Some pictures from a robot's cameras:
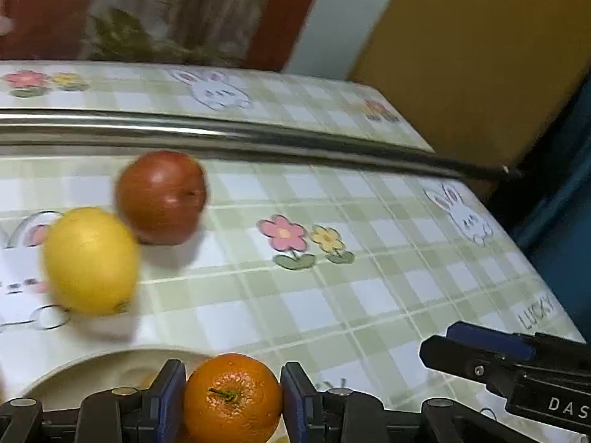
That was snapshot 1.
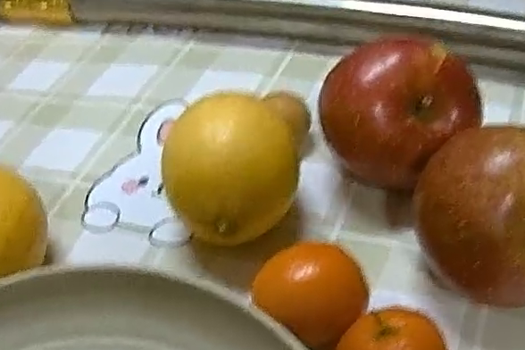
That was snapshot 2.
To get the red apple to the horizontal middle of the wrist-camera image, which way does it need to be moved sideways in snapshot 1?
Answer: right
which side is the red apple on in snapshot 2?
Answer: right
